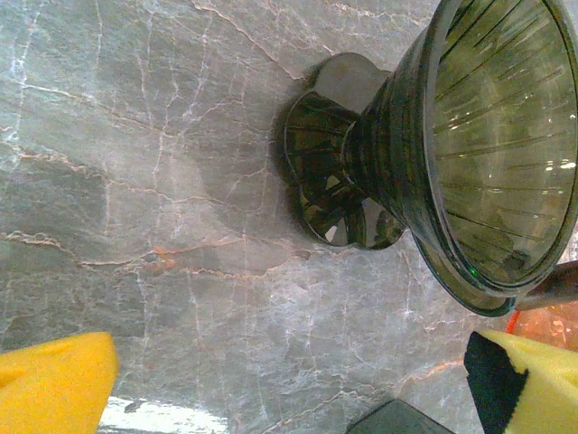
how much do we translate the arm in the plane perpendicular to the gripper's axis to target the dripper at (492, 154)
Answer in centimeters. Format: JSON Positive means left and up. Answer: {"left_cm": -9.0, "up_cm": 2.9}
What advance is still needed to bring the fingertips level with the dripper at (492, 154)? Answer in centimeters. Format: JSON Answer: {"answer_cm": 8.6}
